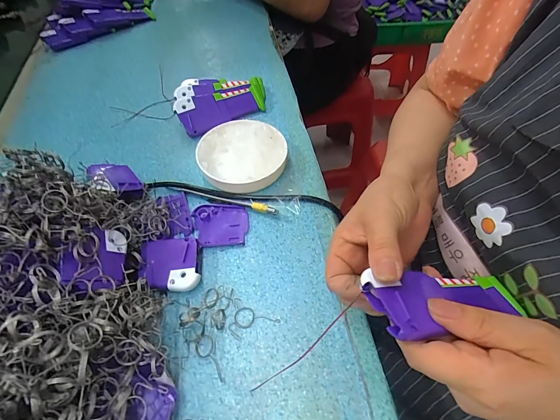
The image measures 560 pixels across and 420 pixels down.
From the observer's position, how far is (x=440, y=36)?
1.072 meters

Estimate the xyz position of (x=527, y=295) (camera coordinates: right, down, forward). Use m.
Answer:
(0.175, 0.060, 0.222)

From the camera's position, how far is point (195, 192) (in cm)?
36.2

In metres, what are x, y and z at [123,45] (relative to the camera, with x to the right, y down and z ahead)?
(-0.282, -0.297, 0.564)

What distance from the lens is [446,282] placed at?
24.0 cm

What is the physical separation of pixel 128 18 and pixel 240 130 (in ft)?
1.354

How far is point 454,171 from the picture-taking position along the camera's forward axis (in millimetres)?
275

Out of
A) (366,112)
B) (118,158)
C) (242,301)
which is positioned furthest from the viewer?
(366,112)

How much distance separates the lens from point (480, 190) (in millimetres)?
250

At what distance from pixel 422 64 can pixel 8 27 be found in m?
1.282

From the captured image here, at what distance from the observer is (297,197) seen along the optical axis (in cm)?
35.6

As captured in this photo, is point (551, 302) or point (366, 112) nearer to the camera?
point (551, 302)

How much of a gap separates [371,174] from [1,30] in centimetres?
93.3

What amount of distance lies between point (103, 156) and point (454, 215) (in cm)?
41.3

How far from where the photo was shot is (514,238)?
0.226 metres

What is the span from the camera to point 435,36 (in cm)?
107.3

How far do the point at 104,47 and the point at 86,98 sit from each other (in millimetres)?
147

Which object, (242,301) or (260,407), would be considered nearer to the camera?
(260,407)

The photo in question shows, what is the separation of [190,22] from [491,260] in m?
0.649

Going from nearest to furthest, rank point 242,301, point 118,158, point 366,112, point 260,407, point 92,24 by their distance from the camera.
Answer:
point 260,407 < point 242,301 < point 118,158 < point 92,24 < point 366,112

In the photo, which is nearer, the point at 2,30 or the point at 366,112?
the point at 2,30

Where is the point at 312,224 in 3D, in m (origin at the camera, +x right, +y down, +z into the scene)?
(0.035, 0.016, 0.344)

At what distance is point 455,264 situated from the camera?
0.292m
